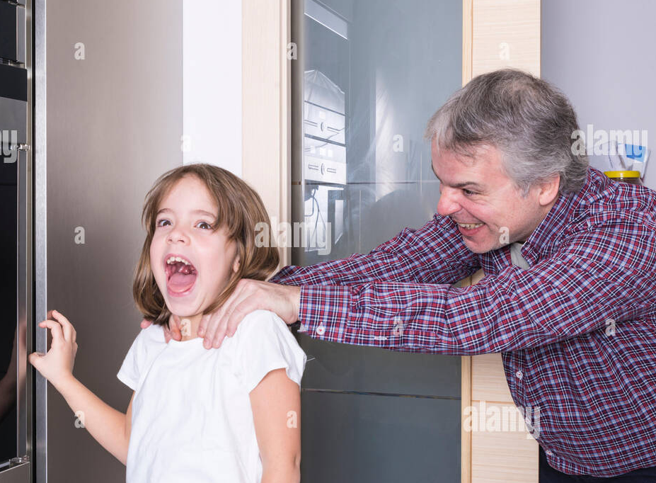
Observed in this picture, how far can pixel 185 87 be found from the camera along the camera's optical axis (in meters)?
1.91

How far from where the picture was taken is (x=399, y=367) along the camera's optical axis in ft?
6.04

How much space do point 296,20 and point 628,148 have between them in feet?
5.17

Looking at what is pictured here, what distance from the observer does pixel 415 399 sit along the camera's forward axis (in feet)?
6.00

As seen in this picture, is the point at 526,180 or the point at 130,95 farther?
the point at 130,95

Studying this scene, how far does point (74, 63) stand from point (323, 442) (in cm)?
105

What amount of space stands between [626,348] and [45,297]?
1.11m

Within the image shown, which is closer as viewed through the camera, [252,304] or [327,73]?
[252,304]

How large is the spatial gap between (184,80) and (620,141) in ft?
5.95

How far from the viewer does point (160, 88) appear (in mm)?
1817

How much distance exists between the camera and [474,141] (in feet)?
4.53

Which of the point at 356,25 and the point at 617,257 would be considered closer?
the point at 617,257

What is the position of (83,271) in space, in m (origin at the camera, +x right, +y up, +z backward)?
(-0.51, -0.06, -1.58)

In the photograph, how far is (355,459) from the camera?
1.85 metres

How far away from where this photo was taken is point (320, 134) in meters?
1.86

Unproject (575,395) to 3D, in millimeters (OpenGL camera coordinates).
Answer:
(469, -292, -1452)

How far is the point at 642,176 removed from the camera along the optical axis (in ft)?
9.61

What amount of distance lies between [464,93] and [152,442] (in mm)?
834

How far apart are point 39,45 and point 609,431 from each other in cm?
132

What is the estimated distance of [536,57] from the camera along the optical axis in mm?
1722

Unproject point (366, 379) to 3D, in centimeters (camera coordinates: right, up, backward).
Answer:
(9, -34, -185)
